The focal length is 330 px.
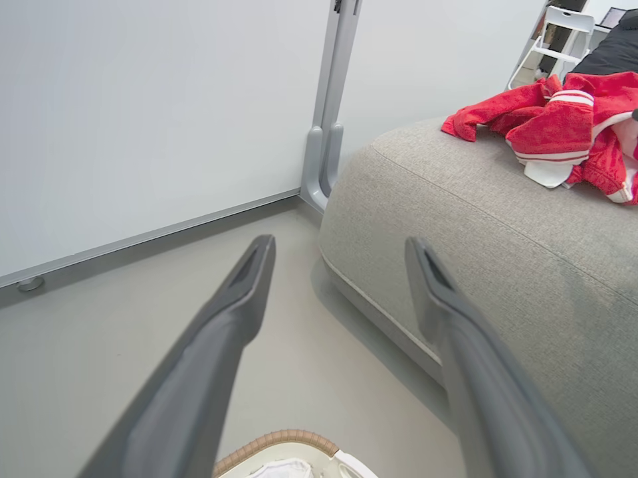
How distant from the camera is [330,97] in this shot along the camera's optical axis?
2.294ft

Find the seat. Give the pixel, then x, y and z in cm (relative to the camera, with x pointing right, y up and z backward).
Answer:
(535,253), at (23.4, -1.5, -33.7)

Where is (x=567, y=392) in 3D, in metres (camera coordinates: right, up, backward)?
(0.264, -0.164, -0.331)

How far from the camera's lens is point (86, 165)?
464 mm

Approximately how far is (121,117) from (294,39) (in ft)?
1.04

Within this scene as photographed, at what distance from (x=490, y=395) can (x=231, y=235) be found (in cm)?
72.0

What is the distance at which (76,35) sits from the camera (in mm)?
371

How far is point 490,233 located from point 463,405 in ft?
1.12

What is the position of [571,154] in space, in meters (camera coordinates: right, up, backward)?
(0.289, 0.097, -0.351)

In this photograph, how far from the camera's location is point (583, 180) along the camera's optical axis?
40.2cm

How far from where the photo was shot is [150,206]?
56.9cm

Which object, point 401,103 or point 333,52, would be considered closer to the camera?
point 333,52

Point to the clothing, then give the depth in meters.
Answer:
(575, 127), 0.340 meters

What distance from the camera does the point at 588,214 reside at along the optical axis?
35.3cm

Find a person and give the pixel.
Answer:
(635, 46)

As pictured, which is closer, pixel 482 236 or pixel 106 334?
pixel 482 236

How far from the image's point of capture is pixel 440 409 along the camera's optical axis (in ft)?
1.68

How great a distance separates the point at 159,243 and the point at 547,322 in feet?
2.23

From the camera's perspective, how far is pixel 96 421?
0.42 meters

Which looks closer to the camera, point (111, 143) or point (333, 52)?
point (111, 143)
